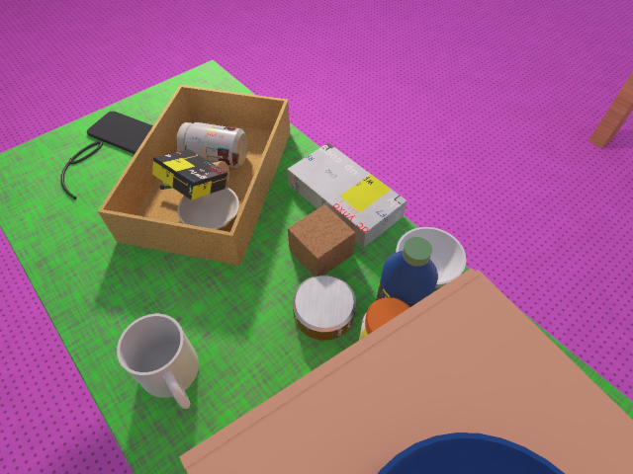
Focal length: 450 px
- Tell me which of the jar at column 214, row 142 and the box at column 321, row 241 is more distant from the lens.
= jar
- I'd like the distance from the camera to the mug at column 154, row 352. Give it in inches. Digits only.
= 23.2
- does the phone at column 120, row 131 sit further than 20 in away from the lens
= yes
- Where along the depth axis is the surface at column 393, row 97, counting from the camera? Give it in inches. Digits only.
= 75.8
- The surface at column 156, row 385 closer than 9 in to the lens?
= no
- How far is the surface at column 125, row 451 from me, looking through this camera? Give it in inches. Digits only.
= 20.6
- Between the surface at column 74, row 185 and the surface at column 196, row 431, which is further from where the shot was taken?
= surface at column 74, row 185
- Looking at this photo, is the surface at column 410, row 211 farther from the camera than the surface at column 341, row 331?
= yes
